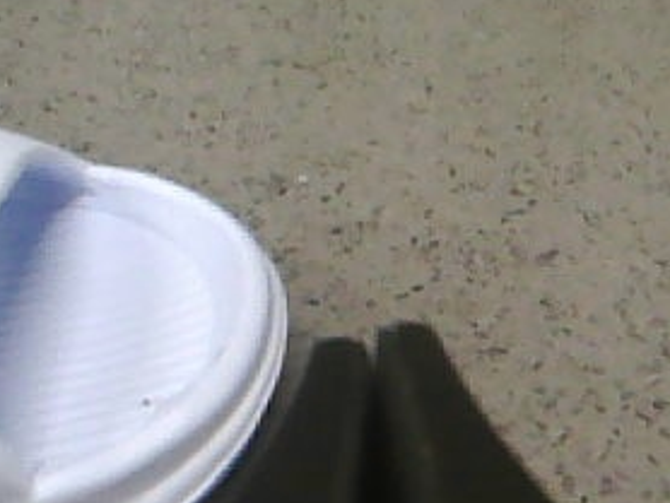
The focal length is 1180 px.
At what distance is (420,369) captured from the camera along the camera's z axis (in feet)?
0.34

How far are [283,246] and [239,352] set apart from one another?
0.07 metres

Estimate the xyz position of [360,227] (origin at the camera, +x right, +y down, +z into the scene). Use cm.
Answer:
(0.6, -0.5, 26.8)

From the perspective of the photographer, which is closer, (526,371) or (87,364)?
(87,364)

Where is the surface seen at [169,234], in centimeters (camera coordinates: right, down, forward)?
(-3.1, -0.3, 22.6)

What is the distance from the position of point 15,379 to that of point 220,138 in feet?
0.38

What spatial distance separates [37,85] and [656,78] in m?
0.17

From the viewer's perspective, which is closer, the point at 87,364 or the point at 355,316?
the point at 87,364

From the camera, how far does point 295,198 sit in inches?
10.94

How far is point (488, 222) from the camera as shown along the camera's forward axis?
0.890 feet

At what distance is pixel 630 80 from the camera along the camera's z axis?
331 mm

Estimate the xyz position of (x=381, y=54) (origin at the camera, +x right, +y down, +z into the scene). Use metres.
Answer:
(0.014, -0.057, 0.339)

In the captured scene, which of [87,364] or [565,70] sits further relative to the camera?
[565,70]

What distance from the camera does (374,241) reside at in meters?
0.26

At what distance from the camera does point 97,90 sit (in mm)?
318

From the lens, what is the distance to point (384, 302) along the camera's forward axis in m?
0.25

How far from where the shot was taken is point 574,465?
0.695ft

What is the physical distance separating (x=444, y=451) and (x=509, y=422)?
13.3 centimetres

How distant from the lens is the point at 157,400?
0.19 meters

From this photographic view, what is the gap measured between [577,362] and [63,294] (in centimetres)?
9.8

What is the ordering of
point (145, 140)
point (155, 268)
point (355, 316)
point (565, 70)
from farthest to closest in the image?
point (565, 70) > point (145, 140) > point (355, 316) > point (155, 268)

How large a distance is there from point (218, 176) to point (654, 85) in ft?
0.43

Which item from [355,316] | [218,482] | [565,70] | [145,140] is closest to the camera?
[218,482]
